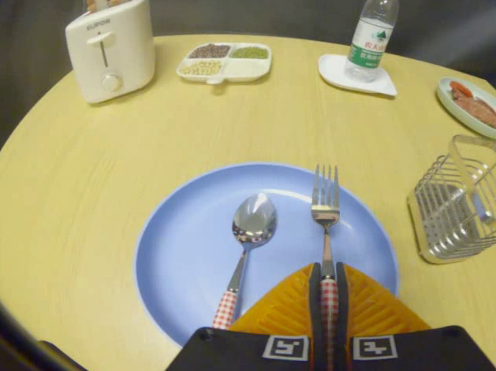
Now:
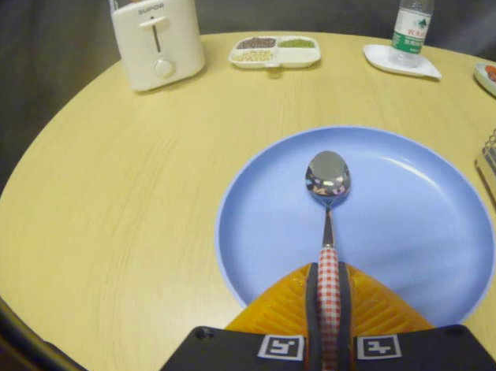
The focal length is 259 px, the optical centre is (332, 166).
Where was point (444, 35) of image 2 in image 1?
[414, 44]
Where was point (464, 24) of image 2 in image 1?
[438, 32]
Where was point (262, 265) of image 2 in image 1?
[177, 295]
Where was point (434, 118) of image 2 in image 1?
[375, 144]
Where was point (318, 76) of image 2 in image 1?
[264, 92]
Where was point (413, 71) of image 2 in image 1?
[366, 87]
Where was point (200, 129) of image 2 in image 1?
[137, 152]
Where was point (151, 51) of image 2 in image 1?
[99, 66]
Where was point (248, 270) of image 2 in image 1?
[166, 299]
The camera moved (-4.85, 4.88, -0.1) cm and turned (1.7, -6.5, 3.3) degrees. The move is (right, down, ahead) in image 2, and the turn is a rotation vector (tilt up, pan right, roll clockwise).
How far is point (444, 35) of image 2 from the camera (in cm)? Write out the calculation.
In image 1: (414, 44)
Lens distortion: too large to triangulate
Depth: about 61.9 cm
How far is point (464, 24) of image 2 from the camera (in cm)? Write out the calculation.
In image 1: (438, 32)
Lens distortion: too large to triangulate
Depth: about 58.0 cm
